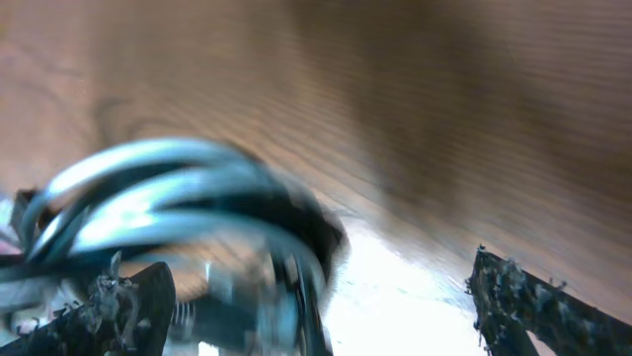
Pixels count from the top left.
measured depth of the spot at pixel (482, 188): 16.3 centimetres
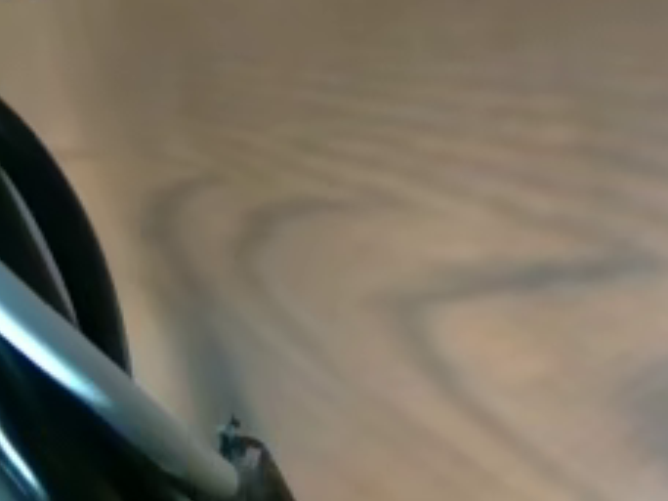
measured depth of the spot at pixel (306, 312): 38.6 centimetres
